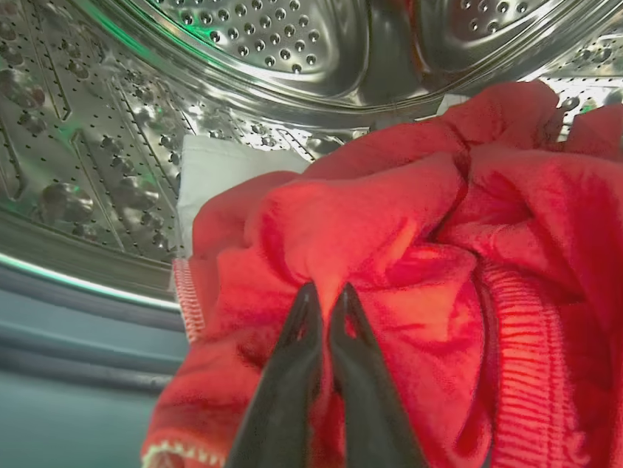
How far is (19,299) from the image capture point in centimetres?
12.3

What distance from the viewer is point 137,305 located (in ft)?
0.47

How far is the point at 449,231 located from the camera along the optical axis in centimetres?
11.6

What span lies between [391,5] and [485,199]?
0.26 meters

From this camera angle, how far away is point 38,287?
127 mm

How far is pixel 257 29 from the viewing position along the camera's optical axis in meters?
0.35

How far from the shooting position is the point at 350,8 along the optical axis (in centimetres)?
32.2

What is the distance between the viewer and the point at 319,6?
1.080 feet

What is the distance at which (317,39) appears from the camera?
34.4 cm

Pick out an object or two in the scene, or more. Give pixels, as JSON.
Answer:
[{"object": "red clothes", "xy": [519, 286]}]

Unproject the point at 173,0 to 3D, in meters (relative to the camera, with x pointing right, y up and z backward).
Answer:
(-0.126, 0.214, -0.343)

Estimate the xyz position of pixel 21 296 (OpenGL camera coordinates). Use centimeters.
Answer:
(-10.0, -2.1, -12.4)
